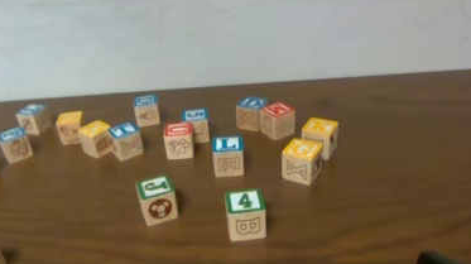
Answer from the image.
Question: Say the block at x=154, y=190 is blown leftward. Does it drift toward the edge or the middle of the image?
Answer: The edge.

Question: Would the block at x=154, y=190 be on the left or right hand side of a person looking over the camera's shoulder?
Answer: Left.

